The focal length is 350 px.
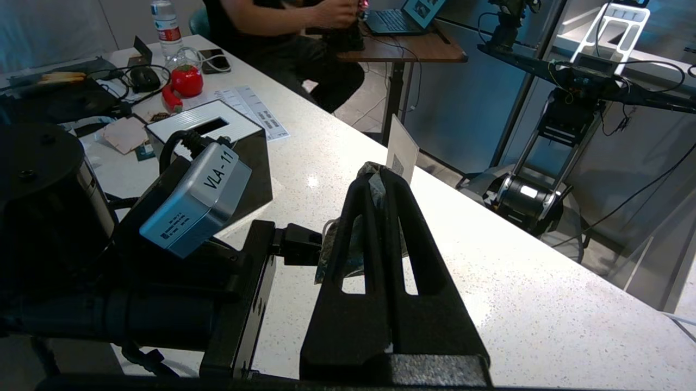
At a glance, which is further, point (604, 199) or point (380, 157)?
point (604, 199)

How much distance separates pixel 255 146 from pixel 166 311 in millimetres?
399

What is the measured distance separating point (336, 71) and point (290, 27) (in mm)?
297

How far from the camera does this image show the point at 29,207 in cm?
14.9

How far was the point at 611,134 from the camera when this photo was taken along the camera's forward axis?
4.052 ft

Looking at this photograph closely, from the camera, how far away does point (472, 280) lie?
539 millimetres

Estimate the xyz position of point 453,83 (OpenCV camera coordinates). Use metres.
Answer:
(0.489, -0.523, 1.596)

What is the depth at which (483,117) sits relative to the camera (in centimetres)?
157.3

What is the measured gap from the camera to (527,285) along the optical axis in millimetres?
532

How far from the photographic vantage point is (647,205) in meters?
1.258

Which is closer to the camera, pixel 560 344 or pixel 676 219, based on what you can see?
pixel 560 344

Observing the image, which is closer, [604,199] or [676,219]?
[676,219]

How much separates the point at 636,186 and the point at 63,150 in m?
1.622

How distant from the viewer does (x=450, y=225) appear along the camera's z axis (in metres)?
0.625

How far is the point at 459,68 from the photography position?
1542 mm

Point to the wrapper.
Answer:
(356, 245)

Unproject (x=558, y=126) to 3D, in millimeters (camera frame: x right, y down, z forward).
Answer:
(675, -224, 1100)

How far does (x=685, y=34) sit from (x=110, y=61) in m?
2.069
